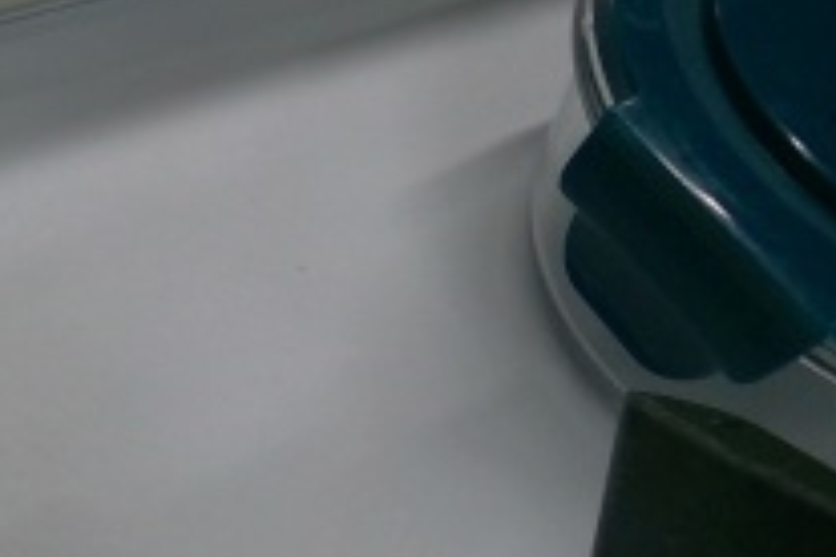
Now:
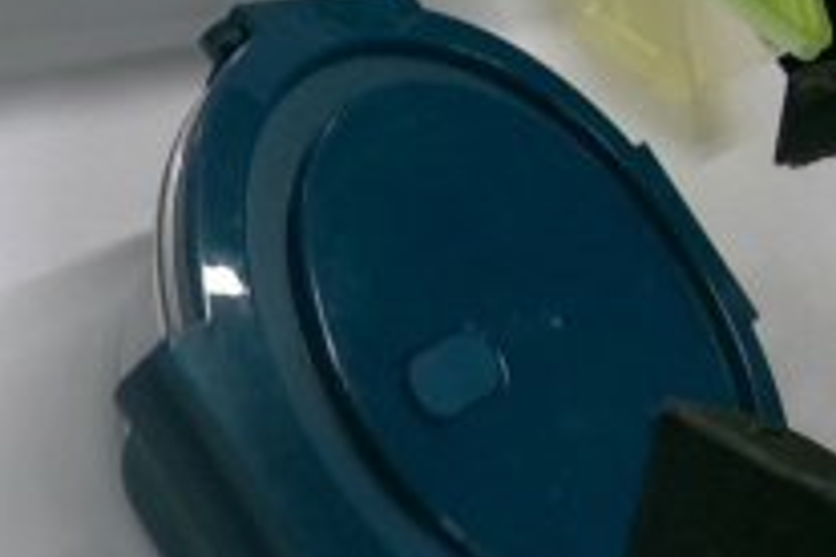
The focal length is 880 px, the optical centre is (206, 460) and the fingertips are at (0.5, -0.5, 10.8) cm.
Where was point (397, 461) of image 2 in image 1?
out of view
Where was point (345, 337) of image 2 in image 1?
[780, 100]
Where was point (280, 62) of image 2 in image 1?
out of view
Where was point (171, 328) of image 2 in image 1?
[606, 108]
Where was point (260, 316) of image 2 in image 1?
[691, 88]
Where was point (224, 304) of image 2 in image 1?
[655, 78]
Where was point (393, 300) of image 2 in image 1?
[826, 68]
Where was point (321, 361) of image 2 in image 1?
[757, 123]
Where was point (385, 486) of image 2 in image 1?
out of view
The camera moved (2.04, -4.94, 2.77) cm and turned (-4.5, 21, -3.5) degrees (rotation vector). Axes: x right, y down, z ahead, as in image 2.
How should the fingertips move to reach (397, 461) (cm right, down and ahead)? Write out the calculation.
Same point in image 1: out of view, so can't triangulate
Depth by eye ~ 13.2 cm
Right of the camera = (x - centre x) * depth / focal length = (397 - 206) * 13.2 / 880 = 2.9 cm
Down from the camera = (y - centre y) * depth / focal length = (461 - 460) * 13.2 / 880 = 0.0 cm
From the fingertips = (right, down, depth) - fingertips = (2.9, 0.0, 13.2) - (0.5, -0.5, 10.8) = (2.4, 0.5, 2.4) cm
Would closing now pinch that exact spot? no
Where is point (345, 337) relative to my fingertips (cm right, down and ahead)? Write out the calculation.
Same point in image 1: (780, 100)
Lens distortion: small
Without the rotation = (780, 100) rotated by (4.5, -21, 3.5) degrees = (424, 100)
Parallax in y = 100 - 337 = -237 px
Pixels from centre = 100 - 460 = -360 px
Depth = (focal length * move down - pixels from centre * move ahead) / parallax = (880 * (-4.94) - (-360) * 2.77) / (-237) = (-4347.2 - (-997.2)) / (-237) = -3350 / (-237) = 14.1 cm
Right of the camera = (x - centre x) * depth / focal length = (345 - 206) * 14.1 / 880 = 2.2 cm
Down from the camera = (y - centre y) * depth / focal length = (337 - 460) * 14.1 / 880 = -2.0 cm
From the fingertips = (right, down, depth) - fingertips = (2.2, -2.0, 14.1) - (0.5, -0.5, 10.8) = (1.7, -1.5, 3.3) cm
Would closing now pinch that exact spot? no
